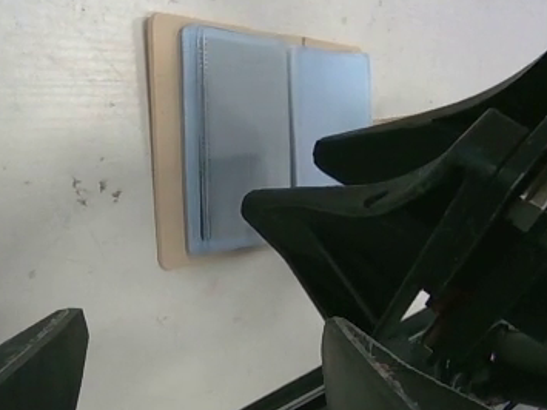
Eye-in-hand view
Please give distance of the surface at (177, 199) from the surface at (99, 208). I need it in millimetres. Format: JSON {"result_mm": 39}
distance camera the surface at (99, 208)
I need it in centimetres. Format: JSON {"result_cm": 22.8}
